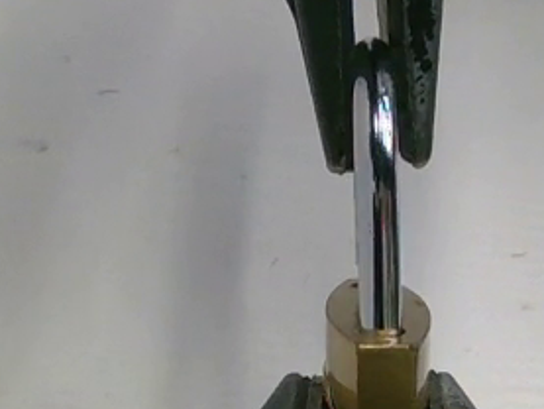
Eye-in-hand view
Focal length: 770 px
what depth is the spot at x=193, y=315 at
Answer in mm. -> About 235 millimetres
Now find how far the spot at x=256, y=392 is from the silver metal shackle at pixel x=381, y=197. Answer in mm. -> About 123 millimetres
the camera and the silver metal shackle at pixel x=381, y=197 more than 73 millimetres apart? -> Yes
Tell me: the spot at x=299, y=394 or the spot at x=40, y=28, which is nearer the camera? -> The spot at x=299, y=394
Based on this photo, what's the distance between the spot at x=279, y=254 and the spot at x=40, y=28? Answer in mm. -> About 123 millimetres
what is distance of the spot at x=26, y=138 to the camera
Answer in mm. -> About 269 millimetres
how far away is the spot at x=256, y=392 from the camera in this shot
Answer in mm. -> About 222 millimetres
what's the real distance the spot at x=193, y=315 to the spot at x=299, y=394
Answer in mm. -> About 112 millimetres
